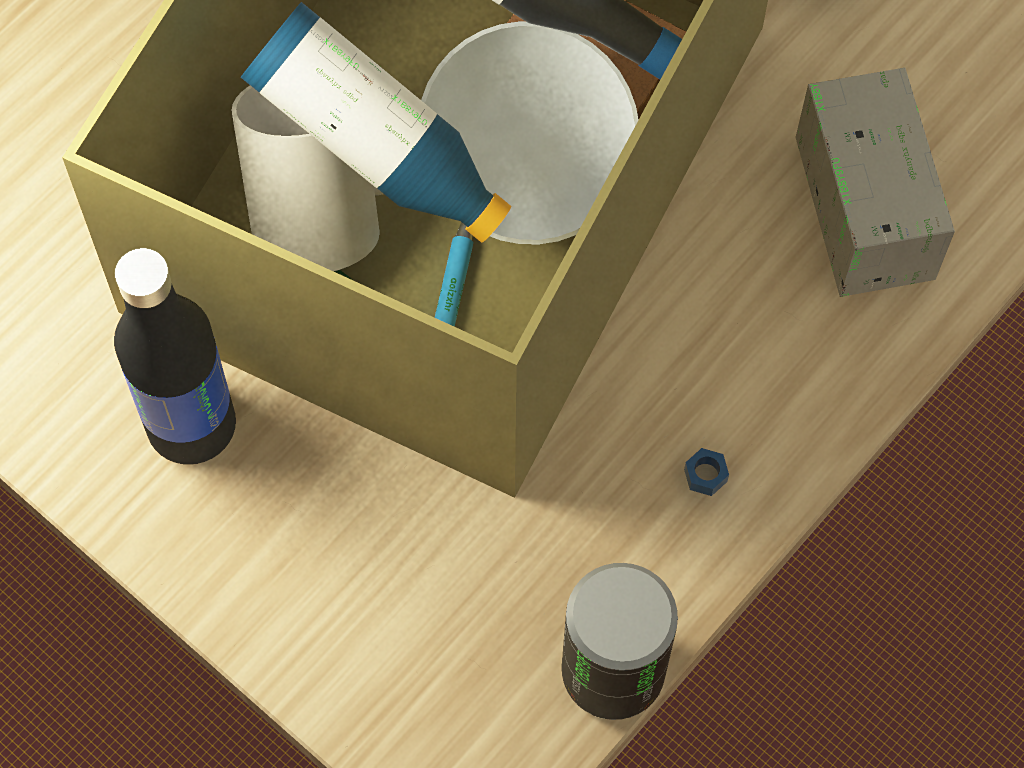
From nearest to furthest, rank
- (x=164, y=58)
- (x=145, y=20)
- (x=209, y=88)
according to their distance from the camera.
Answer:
(x=164, y=58) → (x=209, y=88) → (x=145, y=20)

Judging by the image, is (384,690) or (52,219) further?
(52,219)

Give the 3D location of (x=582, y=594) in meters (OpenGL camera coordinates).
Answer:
(0.042, -0.124, -1.380)

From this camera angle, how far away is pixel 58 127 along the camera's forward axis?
164.0 centimetres

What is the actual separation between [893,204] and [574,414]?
0.251 metres

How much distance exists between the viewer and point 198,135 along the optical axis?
5.136ft

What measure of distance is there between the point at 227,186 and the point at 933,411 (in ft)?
3.570

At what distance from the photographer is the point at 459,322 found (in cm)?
157.9

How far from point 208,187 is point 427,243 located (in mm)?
158

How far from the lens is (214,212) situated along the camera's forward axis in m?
1.611

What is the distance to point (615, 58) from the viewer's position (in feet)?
5.319

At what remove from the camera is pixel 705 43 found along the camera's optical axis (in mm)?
1467

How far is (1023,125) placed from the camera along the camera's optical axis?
64.69 inches

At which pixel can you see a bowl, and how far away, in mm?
(536,122), 1584 mm

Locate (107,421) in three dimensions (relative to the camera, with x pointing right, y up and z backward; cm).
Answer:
(-26.9, -2.5, -155.3)

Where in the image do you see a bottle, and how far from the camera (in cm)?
[171, 363], 140.3 cm

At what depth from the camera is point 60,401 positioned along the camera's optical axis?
5.114 ft

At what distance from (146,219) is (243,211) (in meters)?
0.210
